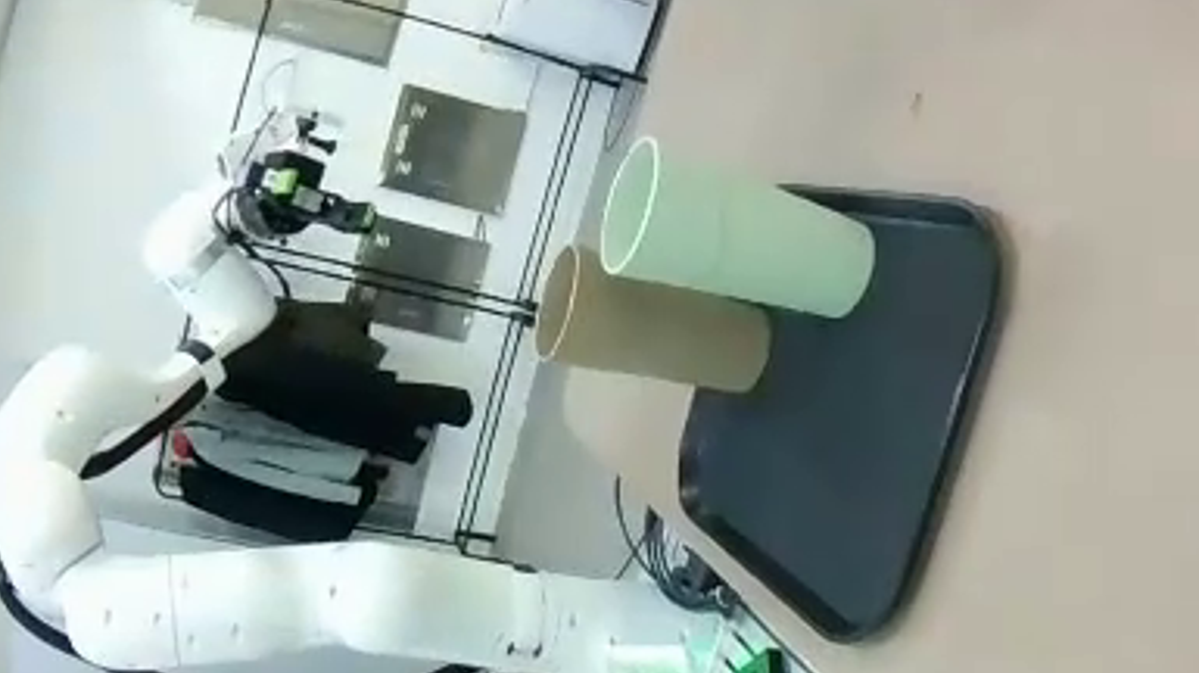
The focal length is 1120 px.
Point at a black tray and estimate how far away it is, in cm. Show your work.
Location: (817, 472)
Edge pixels: (773, 590), (899, 196)
Size in the image = √((899 − 773)² + (590 − 196)²) = 414 px
Actual size ≈ 26.5 cm
Depth = focal length × actual size ÷ size in the image = 1120 × 26.5 ÷ 414 = 71.7 cm
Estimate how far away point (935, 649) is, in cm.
57.1
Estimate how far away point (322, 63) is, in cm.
413.3
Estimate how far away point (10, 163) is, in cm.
389.0
